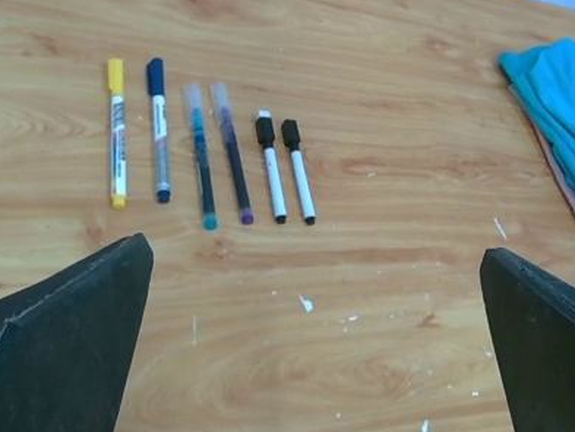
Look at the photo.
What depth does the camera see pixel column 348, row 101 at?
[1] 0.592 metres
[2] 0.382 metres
1
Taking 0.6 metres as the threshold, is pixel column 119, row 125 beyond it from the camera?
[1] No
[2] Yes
1
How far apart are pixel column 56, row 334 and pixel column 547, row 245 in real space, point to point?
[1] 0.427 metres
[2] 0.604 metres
2
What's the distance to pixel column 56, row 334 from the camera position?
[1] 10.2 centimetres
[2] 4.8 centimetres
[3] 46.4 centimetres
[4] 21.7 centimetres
1
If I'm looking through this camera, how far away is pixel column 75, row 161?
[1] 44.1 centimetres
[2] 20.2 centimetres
1
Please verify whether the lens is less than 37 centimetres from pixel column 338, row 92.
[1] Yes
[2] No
2
